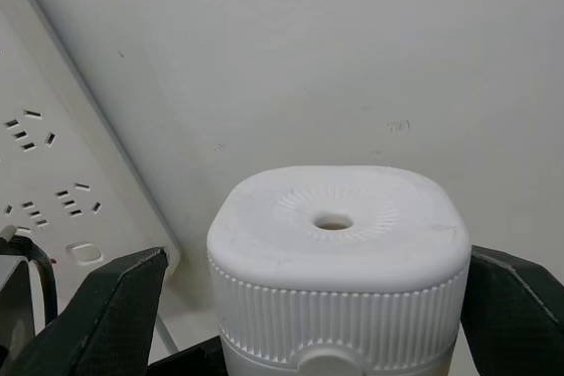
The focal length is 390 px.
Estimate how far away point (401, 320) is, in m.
0.072
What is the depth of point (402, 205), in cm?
9.1
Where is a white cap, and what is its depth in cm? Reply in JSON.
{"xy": [338, 262], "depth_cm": 7.1}
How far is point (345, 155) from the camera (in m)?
0.211
